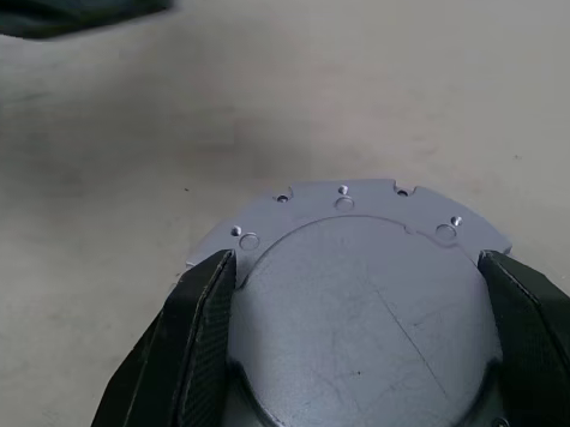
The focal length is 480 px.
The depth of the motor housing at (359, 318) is 94 millimeters.
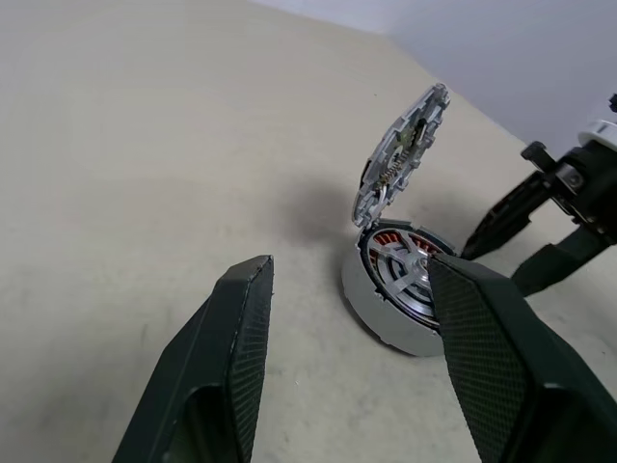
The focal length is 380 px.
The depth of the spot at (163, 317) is 188 millimeters.
